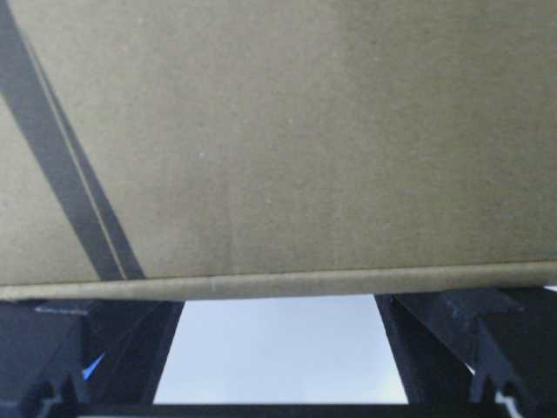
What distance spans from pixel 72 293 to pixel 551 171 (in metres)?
0.09

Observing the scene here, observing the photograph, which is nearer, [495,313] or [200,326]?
[495,313]

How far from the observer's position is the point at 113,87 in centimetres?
8.6

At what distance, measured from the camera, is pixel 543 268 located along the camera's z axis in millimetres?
100

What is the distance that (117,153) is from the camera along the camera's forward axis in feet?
0.30

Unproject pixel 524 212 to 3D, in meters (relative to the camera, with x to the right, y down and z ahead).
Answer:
(0.042, -0.001, 0.096)

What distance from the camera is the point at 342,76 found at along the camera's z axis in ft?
0.28

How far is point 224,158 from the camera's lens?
0.299 ft

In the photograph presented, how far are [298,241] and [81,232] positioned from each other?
38 millimetres

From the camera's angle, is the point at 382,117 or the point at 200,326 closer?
the point at 382,117

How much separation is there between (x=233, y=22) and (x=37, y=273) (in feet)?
0.19

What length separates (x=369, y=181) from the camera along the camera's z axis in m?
0.09

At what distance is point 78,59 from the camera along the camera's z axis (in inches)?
3.31

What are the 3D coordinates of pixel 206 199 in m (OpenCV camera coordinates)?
(-0.011, -0.003, 0.095)

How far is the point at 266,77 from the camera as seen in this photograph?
0.278 feet

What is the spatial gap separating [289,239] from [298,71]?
2.9cm

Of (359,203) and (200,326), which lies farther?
(200,326)

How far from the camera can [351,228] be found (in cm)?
9.7

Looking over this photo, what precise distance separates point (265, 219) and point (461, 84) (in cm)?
3.8

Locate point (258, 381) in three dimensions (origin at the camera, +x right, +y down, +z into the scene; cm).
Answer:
(-0.9, 8.7, 29.7)

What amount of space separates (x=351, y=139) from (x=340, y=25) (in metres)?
0.02
